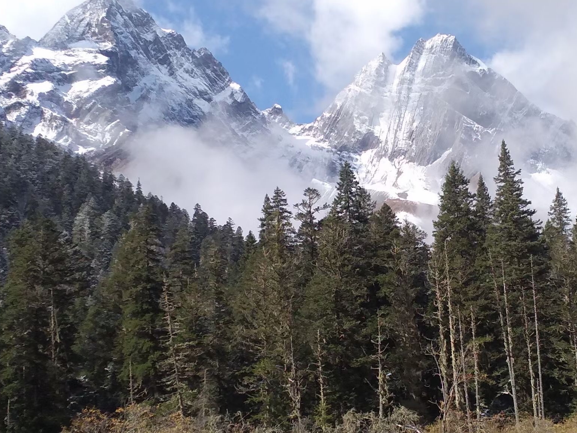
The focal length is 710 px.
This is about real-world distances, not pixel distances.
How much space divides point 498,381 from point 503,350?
2316 mm

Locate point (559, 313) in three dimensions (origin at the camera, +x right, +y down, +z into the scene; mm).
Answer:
(17844, 6480, 48889)

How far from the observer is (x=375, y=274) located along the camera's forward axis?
51.4m

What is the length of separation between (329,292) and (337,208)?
1082cm

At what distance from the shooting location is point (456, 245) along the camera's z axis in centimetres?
5253

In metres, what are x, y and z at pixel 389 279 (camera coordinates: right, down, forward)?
(6.67, 4.30, 48.53)

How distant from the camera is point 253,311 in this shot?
48538mm

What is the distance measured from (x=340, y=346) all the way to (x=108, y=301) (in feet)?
63.8

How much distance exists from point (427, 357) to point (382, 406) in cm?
970

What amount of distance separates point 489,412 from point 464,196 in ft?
56.3

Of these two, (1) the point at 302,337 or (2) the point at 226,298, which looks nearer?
(1) the point at 302,337

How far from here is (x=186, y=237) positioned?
6142 cm

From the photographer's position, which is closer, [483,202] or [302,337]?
[302,337]

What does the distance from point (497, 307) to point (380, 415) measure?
13119mm

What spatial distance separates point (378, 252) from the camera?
51.8 metres

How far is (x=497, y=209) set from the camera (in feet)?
177

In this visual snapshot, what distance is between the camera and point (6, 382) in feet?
146

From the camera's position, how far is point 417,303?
2081 inches

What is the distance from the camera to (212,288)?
178 feet

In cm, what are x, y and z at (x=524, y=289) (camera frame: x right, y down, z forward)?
(1591, 505, 4998)

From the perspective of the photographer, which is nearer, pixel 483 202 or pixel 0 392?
pixel 0 392
